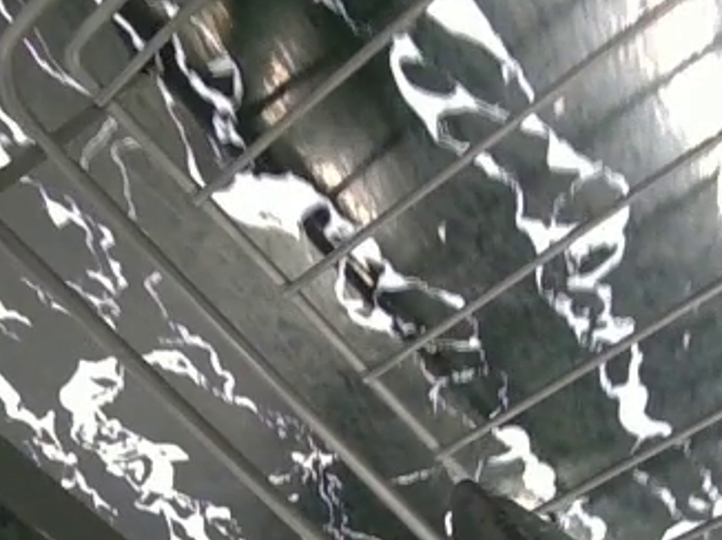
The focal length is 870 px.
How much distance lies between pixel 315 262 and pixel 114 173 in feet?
0.18

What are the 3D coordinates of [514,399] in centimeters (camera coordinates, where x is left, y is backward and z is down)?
(-4.2, -24.3, 3.6)

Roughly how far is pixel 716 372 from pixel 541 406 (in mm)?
46

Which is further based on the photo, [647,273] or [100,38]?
[647,273]

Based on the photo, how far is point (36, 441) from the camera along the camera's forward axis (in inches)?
10.02

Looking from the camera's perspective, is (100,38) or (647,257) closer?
(100,38)

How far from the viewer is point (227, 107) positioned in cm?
21.0

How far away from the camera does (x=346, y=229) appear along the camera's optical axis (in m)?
0.22

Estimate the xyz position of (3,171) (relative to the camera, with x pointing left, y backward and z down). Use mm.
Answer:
(90, -213, -25)

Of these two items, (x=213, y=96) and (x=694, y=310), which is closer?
(x=213, y=96)

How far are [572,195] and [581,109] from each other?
0.068 ft

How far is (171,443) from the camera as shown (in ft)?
0.83

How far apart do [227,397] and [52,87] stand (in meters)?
0.10

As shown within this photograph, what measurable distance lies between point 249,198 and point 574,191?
0.260 ft

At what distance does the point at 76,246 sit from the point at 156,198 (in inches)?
1.06

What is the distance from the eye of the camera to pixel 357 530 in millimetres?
266

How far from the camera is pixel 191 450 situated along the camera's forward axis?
0.25m

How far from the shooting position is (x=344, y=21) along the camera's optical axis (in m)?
0.20

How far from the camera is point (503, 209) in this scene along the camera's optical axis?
0.721 ft

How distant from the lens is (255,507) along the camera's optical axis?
0.864ft

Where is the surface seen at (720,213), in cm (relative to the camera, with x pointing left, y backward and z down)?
(-8.5, -21.9, -1.3)
